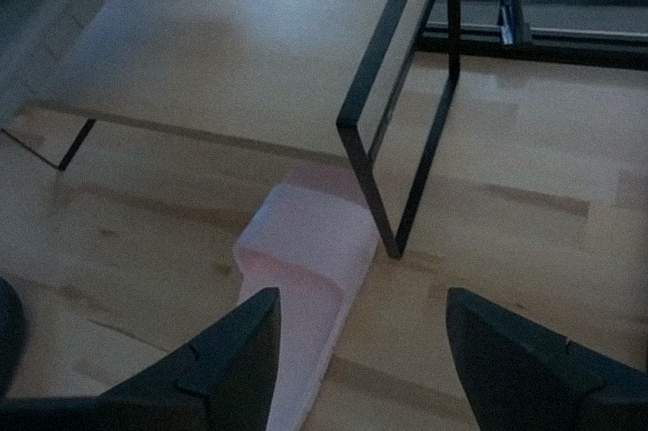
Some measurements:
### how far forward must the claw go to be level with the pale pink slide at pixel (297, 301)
0.197 m

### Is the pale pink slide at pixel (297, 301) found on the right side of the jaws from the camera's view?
no

